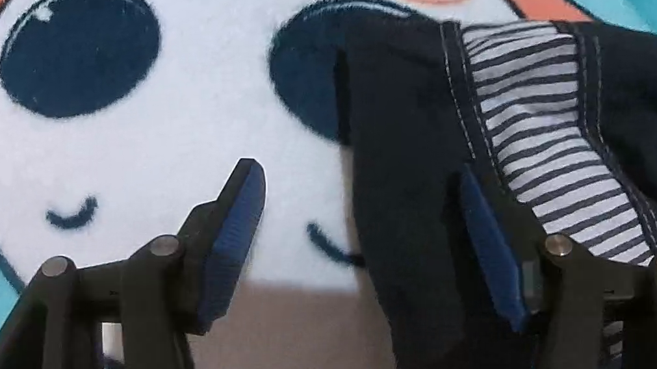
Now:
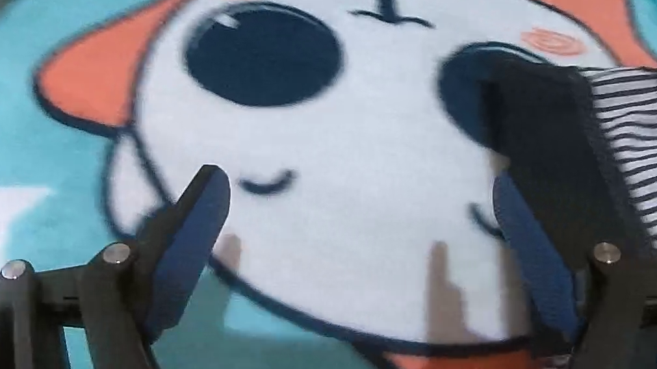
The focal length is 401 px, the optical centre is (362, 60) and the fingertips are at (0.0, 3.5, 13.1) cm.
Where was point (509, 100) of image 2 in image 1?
[353, 78]
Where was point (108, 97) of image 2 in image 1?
out of view
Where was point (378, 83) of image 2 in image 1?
[201, 68]
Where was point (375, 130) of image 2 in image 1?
[192, 133]
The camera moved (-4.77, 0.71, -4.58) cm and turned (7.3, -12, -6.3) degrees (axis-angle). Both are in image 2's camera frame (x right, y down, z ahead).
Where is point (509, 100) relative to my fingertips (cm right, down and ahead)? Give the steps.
Same point in image 1: (353, 78)
Lens distortion: too large to triangulate
Depth by eye ≈ 19.3 cm
Right of the camera ≈ 7.4 cm
Down from the camera ≈ 2.0 cm
Offset = (right, down, depth) - fingertips = (7.4, 2.0, 19.3) - (0.0, 3.5, 13.1) = (7.4, -1.5, 6.2) cm
Would the fingertips close on that exact spot? no
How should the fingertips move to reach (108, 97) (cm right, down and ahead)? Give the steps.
Same point in image 1: out of view, so can't triangulate
Depth by eye ≈ 20.0 cm
Right of the camera ≈ -14.9 cm
Down from the camera ≈ 2.2 cm
Offset = (right, down, depth) - fingertips = (-14.9, 2.2, 20.0) - (0.0, 3.5, 13.1) = (-14.9, -1.3, 6.9) cm
Would the fingertips close on that exact spot? no
